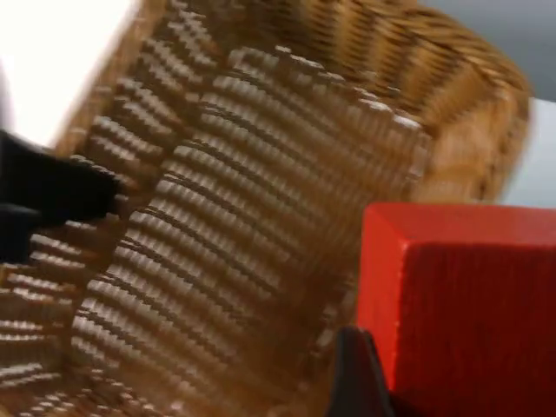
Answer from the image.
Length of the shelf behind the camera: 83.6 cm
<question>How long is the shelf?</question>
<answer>The shelf is 83.6 cm long.</answer>
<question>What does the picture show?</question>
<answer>A blurry close-up of a red block in front of a brown woven basket, with dark gripper parts at the edges.</answer>
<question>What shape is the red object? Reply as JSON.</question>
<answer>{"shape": "cube"}</answer>
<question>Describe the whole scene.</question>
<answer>A brown woven basket fills much of the view, seen from above at an angle. A red block is close to the camera at the lower right, with dark gripper parts at the left and bottom edges. The surface around the basket is pale, and the image is blurry.</answer>
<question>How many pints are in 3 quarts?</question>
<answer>There are 6 pints in 3 quarts.</answer>
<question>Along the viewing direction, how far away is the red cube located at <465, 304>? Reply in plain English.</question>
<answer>About 0.092 metres from the camera.</answer>
